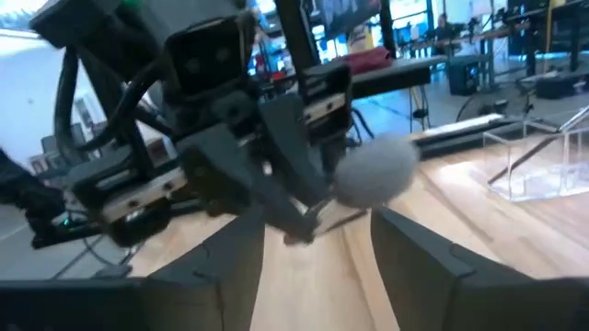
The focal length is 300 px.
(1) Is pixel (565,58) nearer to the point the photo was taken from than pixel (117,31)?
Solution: no
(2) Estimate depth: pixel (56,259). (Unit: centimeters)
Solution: 250.6 centimeters
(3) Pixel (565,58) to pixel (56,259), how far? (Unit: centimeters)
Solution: 579.8 centimeters
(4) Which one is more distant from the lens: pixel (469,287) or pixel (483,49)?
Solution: pixel (483,49)
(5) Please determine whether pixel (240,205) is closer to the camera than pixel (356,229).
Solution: yes
